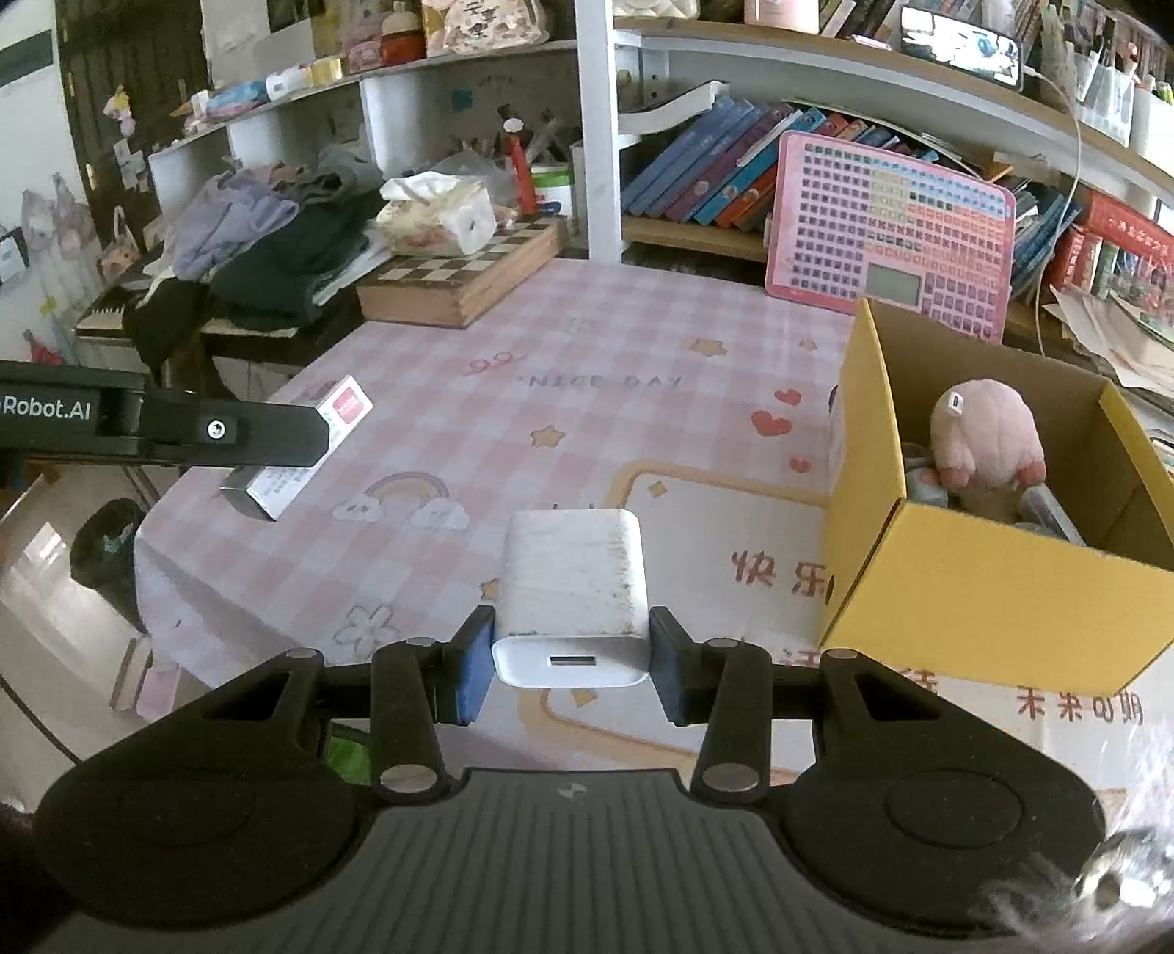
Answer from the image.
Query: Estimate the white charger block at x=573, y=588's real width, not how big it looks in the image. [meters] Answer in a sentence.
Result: The estimated width of the white charger block at x=573, y=588 is 0.037 m.
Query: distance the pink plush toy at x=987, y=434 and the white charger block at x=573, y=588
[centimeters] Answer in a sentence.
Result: The pink plush toy at x=987, y=434 and the white charger block at x=573, y=588 sit about 29.7 cm from each other.
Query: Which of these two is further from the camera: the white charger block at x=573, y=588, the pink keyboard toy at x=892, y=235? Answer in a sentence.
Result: Checking the white charger block at x=573, y=588 against the pink keyboard toy at x=892, y=235, the farther from the camera turns out to be the pink keyboard toy.
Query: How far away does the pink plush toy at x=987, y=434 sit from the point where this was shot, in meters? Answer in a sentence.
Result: From the viewpoint of this photo, the pink plush toy at x=987, y=434 is 0.267 m away.
